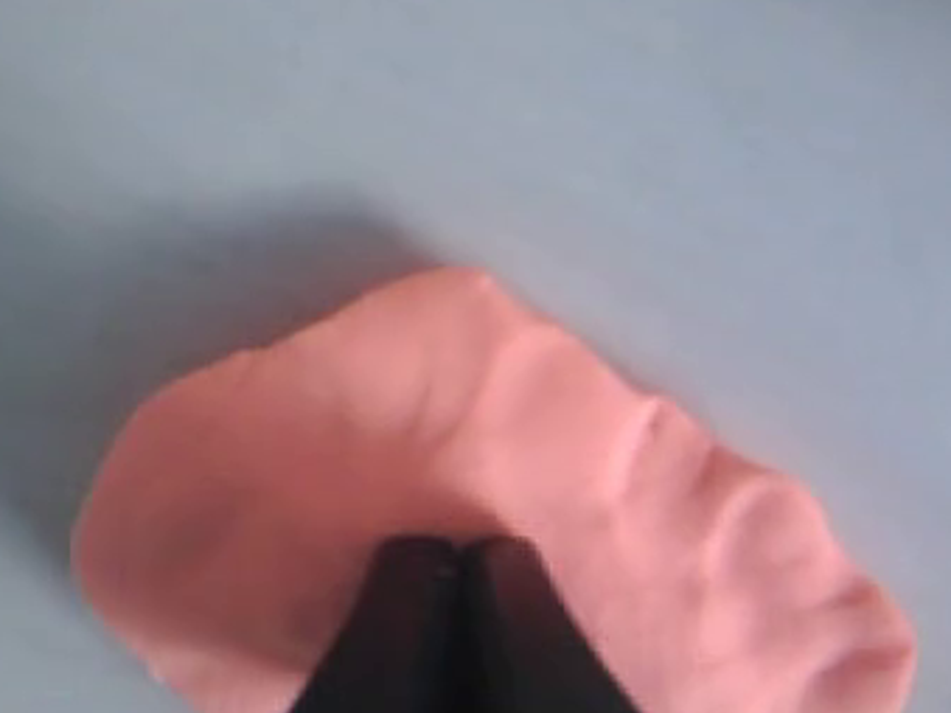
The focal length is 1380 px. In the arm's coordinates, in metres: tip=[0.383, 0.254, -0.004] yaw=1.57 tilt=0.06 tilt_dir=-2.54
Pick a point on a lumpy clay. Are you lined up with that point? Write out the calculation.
Lumpy clay: pixel (680, 537)
Spot straight below the gripper: (467, 528)
Error right in the picture: about 0.019 m
Error up in the picture: about 0.005 m
Picture right, in the arm's axes = (cos(yaw), sin(yaw)) = (cos(1.57), sin(1.57)) = (0.001, 1.000)
Picture up, in the arm's axes = (-sin(yaw), cos(yaw)) = (-1.000, 0.001)
Move = error right * picture right + error up * picture up = 0.019 * (0.001, 1.000) + 0.005 * (-1.000, 0.001) = (-0.005, 0.019) m
New position = tip + move = (0.383, 0.254) + (-0.005, 0.019) = (0.378, 0.273) m
Length of the move = sqrt((-0.005)^2 + 0.019^2) = 0.01965 m
Lined up (within 0.02 m)? 0.01965 < 0.02, so yes
